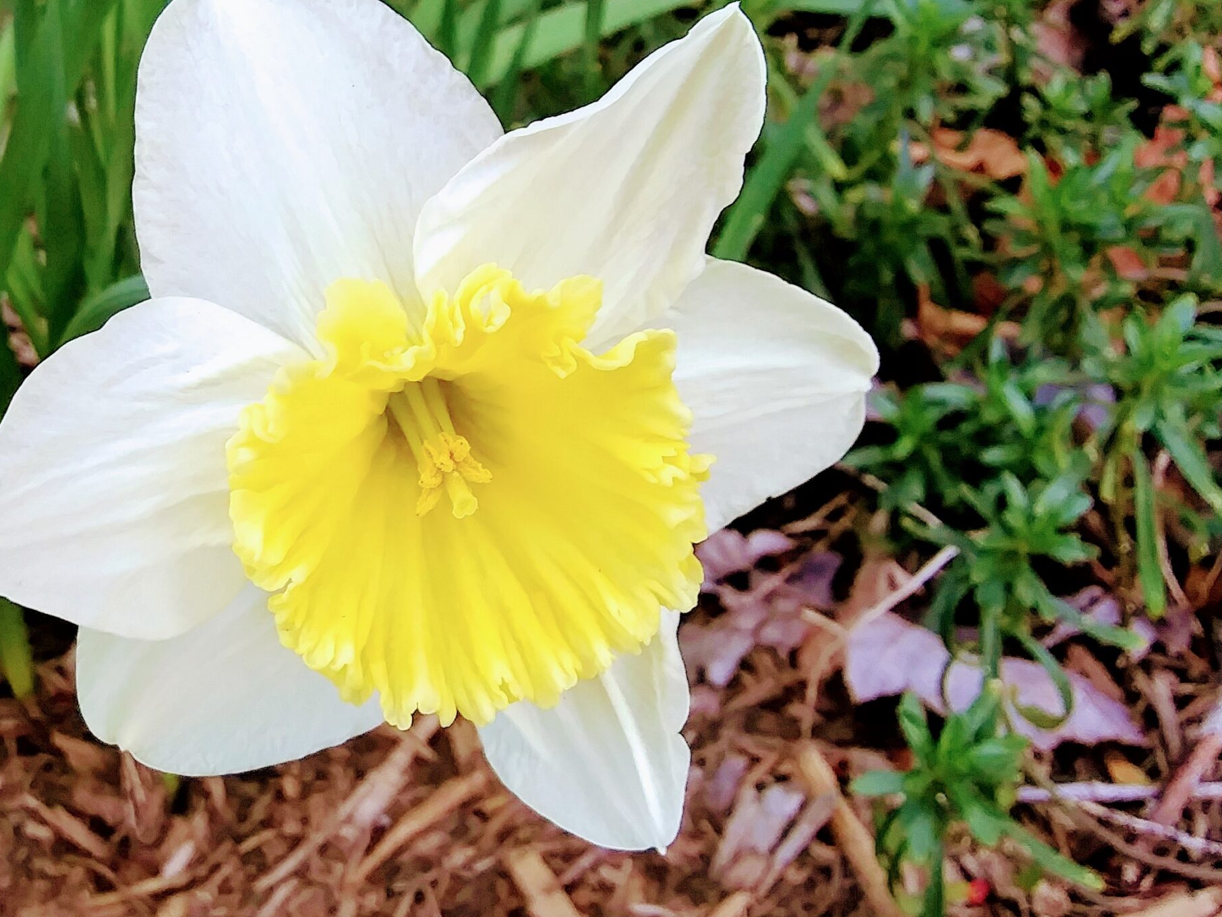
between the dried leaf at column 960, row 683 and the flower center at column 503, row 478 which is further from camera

Looks like the dried leaf.

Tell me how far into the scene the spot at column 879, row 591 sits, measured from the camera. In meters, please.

Close to 0.270 m.

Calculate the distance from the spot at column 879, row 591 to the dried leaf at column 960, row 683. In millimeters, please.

That's roughly 19 mm.

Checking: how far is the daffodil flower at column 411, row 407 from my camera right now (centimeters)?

I'd say 18.8 cm.

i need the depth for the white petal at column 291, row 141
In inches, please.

It's 6.8 in away.

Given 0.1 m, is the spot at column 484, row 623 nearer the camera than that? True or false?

false

